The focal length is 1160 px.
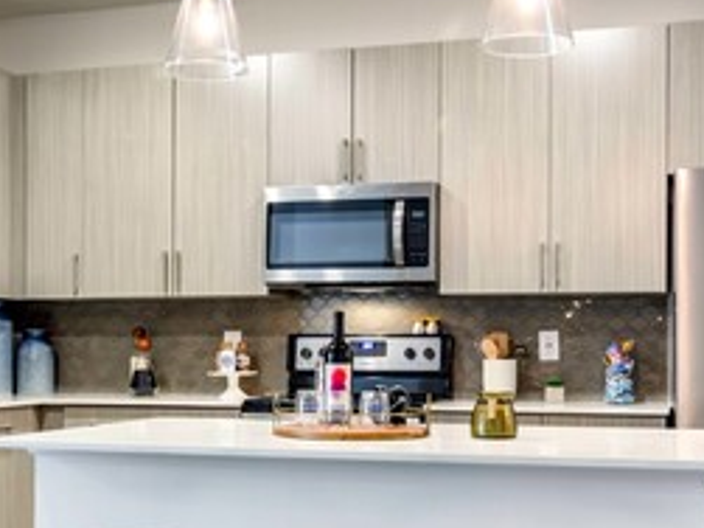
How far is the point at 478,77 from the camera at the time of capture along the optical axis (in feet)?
16.1

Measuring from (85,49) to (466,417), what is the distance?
2.69 meters

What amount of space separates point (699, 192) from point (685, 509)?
2013mm

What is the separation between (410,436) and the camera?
283 cm

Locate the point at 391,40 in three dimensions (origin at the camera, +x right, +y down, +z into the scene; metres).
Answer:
(0.17, -1.00, 5.33)

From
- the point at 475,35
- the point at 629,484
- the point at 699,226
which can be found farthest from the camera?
the point at 475,35

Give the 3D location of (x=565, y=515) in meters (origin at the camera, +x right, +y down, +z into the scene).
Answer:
(0.48, 0.56, 2.59)

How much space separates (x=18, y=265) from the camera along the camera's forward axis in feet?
17.9

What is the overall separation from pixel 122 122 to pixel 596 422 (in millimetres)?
2506

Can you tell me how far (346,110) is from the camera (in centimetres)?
506

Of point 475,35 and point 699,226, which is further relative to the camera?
point 475,35

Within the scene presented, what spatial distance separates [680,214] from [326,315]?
5.66 feet

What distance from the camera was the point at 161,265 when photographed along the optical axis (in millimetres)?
5253

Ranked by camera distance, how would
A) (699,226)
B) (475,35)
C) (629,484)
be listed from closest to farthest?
(629,484), (699,226), (475,35)

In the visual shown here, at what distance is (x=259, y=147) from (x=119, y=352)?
1294 millimetres

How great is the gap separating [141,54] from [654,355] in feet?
9.13

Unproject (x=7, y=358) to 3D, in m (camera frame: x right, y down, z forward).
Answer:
(-1.63, 0.44, 5.39)

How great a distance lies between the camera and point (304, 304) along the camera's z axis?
5.40 metres

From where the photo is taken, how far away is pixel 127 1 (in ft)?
18.5

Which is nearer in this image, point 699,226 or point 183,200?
point 699,226

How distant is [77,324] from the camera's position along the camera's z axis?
5.70 metres

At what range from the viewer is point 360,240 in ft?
16.1

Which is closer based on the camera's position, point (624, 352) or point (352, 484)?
point (352, 484)
